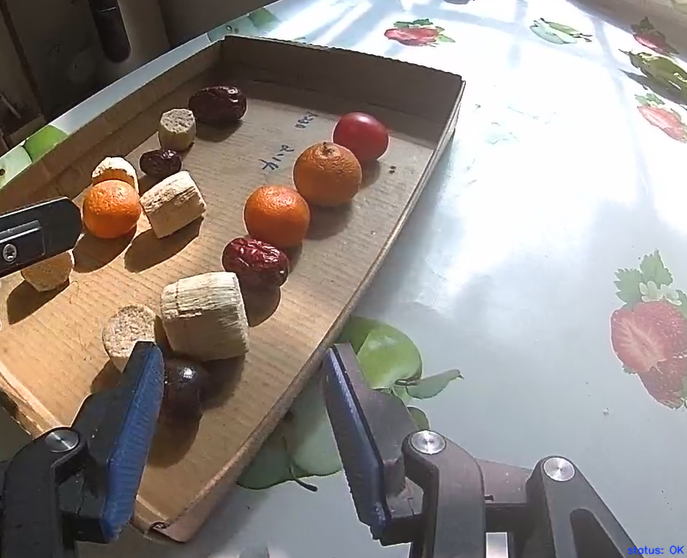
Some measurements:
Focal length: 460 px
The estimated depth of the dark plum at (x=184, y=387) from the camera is 15 centimetres.
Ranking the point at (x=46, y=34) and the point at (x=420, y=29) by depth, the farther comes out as the point at (x=46, y=34).
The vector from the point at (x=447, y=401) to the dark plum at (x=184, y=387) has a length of 10 centimetres.
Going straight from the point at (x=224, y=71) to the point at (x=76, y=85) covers 189 centimetres.
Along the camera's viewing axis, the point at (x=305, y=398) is 18 centimetres out.
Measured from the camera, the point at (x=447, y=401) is 18 centimetres away.
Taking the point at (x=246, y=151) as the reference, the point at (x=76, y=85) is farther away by 142 centimetres.
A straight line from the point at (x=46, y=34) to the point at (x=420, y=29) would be 181 centimetres long.
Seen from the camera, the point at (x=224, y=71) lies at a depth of 34 centimetres.
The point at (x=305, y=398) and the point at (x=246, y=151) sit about 17 centimetres from each other.
